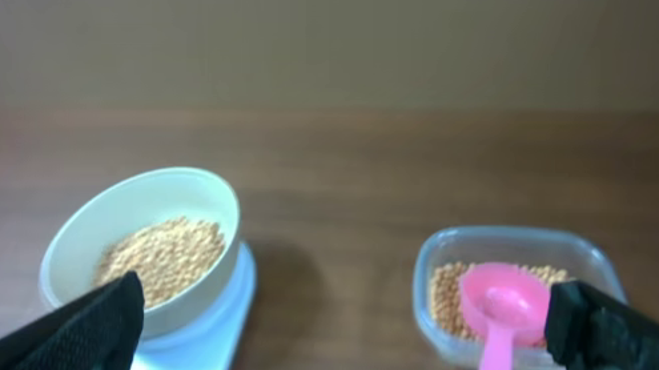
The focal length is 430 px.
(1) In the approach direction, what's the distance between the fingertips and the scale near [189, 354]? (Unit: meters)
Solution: Roughly 0.190 m.
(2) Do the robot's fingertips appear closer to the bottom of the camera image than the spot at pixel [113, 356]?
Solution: No.
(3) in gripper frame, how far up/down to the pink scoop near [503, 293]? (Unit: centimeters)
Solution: The up/down move of the end effector in its own frame that lines it up with the pink scoop near [503, 293] is 20.9 cm down.
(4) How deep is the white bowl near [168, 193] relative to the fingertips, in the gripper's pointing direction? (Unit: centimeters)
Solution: The white bowl near [168, 193] is 31.4 cm ahead.
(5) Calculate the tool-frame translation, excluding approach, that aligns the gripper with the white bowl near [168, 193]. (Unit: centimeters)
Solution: Move the gripper 19.5 cm left and 16.5 cm down.
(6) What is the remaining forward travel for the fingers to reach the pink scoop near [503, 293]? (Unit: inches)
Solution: About 8.6 in, forward only.
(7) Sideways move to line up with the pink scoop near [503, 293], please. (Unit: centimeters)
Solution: Should be 13.2 cm right.
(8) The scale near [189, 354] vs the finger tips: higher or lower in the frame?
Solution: In the frame, the scale near [189, 354] appears lower than the finger tips.
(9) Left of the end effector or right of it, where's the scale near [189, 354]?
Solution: I'd say left.
